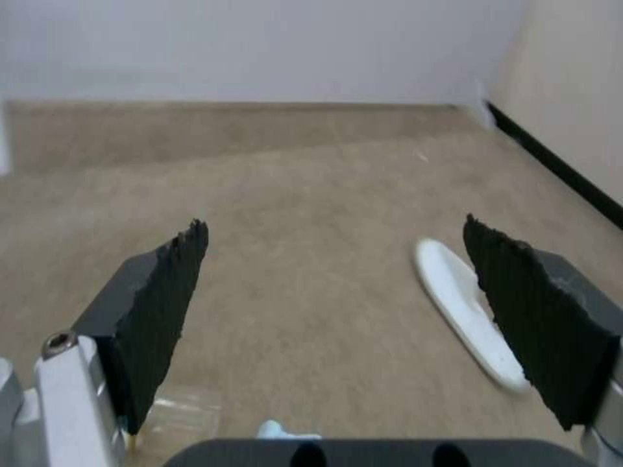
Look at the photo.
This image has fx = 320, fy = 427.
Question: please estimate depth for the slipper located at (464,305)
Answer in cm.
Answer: 58.2 centimetres

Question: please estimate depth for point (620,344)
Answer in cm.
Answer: 7.2 centimetres

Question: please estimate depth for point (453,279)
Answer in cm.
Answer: 60.8 centimetres

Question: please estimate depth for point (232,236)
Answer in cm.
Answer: 54.6 centimetres

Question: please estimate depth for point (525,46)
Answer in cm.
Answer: 129.0 centimetres

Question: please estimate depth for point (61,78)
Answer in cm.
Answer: 56.3 centimetres

